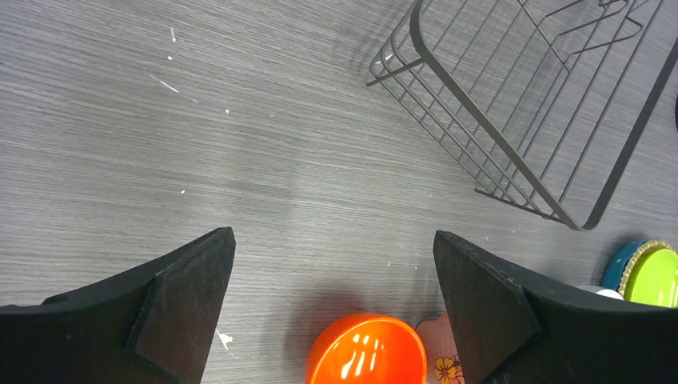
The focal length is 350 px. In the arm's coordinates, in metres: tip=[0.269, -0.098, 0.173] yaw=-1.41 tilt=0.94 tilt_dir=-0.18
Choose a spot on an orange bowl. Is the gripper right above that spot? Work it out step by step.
Orange bowl: pixel (368, 348)
Spot straight below the gripper: (255, 213)
Gap right in the picture ≈ 0.096 m
Gap up in the picture ≈ -0.124 m
Picture right, in the arm's axes = (cos(yaw), sin(yaw)) = (cos(-1.41), sin(-1.41)) = (0.160, -0.987)
Picture up, in the arm's axes = (-sin(yaw), cos(yaw)) = (0.987, 0.160)
Move = gap right × picture right + gap up × picture up = 0.096 × (0.160, -0.987) + (-0.124) × (0.987, 0.160) = (-0.107, -0.115) m
Target = tip + move = (0.269, -0.098) + (-0.107, -0.115) = (0.162, -0.213) m
Distance to move = √((-0.107)² + (-0.115)²) = 0.157 m
Lined up (within 0.02 m)? 0.157 ≥ 0.02, so no
